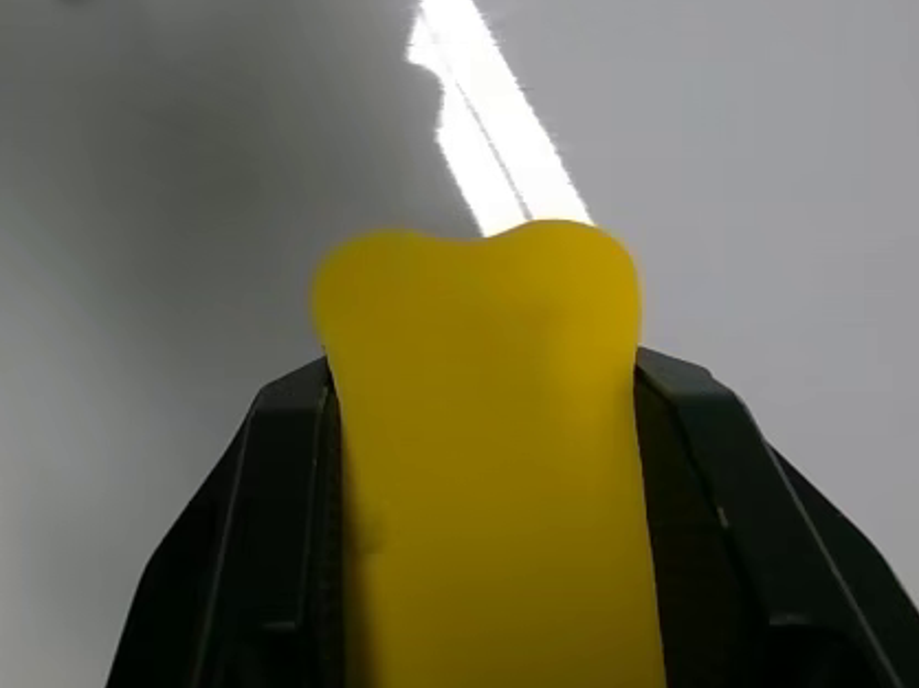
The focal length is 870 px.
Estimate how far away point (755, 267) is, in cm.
12.1
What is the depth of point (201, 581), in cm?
6.5
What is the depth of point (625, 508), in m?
0.082
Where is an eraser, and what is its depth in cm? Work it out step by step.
Location: (486, 442)
Endpoints: (352, 544), (646, 518)
Span in the image = sqrt((646 - 352)**2 + (544 - 518)**2) = 295 px
Actual span ~ 2.8 cm
Depth = focal length * actual span / span in the image = 870 * 2.8 / 295 = 8.3 cm
